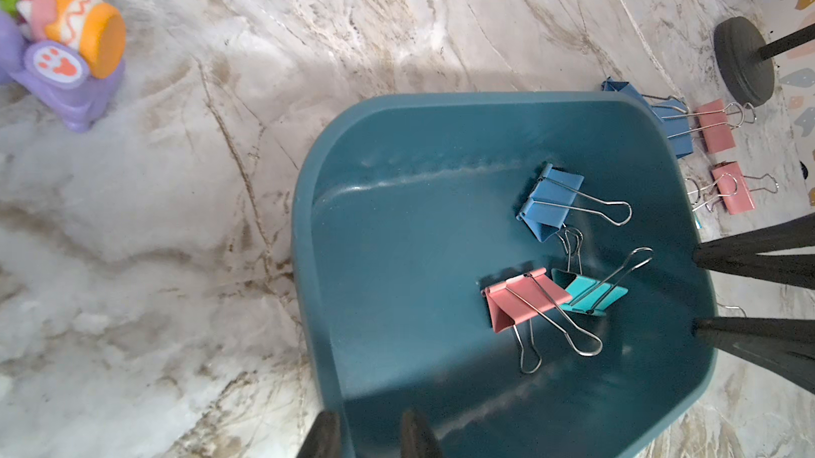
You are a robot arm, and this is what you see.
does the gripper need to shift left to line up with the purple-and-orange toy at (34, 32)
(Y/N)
Y.

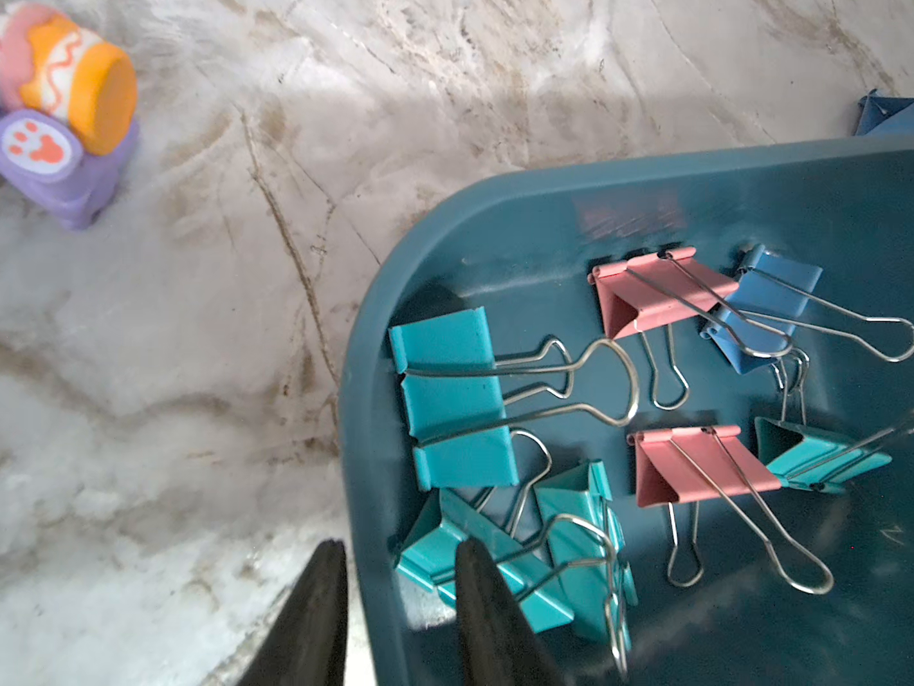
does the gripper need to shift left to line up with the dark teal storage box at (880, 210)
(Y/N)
N.

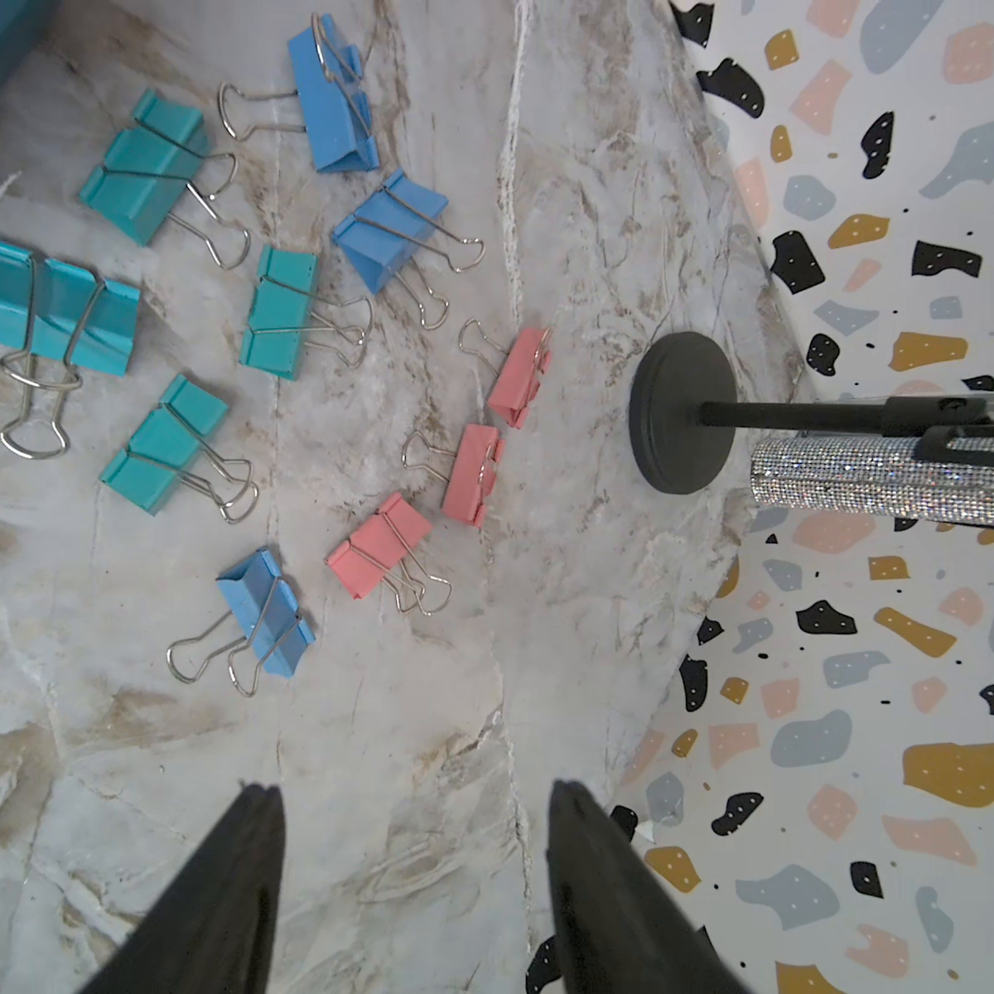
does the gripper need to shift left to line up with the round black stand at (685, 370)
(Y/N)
N.

